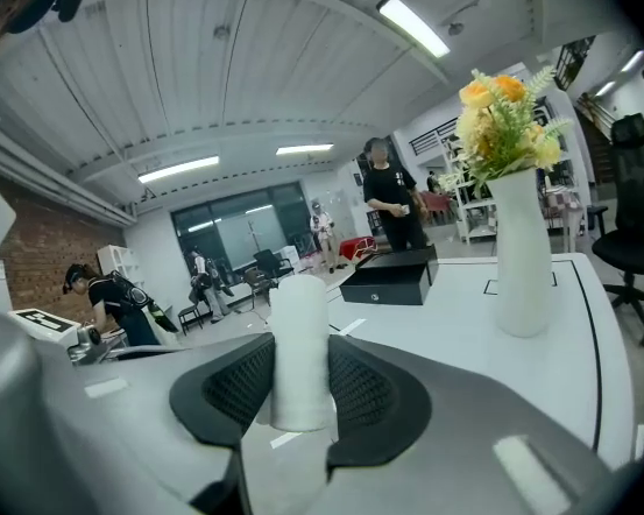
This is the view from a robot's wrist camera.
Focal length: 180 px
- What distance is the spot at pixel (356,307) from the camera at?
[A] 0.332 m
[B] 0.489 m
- [B] 0.489 m
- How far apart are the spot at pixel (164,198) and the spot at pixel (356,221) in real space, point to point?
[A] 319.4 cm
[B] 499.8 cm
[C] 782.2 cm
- [B] 499.8 cm
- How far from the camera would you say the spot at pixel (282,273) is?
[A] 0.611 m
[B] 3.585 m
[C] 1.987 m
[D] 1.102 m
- [B] 3.585 m
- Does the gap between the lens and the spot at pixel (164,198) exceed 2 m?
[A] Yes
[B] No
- [A] Yes
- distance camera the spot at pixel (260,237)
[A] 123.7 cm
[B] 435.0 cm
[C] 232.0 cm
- [B] 435.0 cm
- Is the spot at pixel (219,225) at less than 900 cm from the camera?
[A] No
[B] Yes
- [B] Yes
